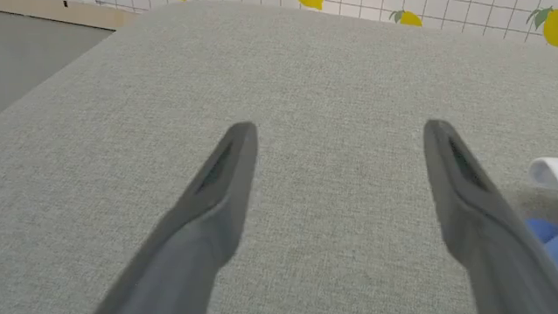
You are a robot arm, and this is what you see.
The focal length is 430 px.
The distance between the lens and the spot at pixel (395, 201) is 277 millimetres.
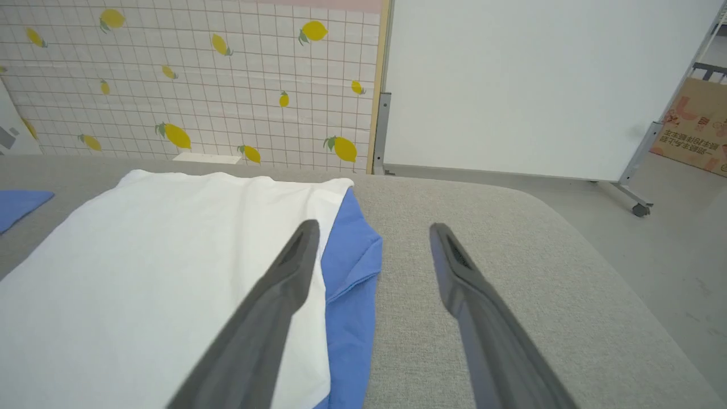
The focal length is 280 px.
The distance between the lens and the wheeled white board at (539, 85) is 1004 millimetres.
